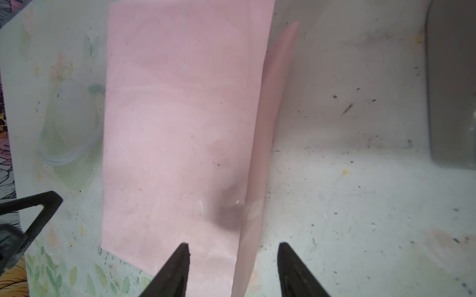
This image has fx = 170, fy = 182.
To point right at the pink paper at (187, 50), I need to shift 1 in to the left and 4 in up.
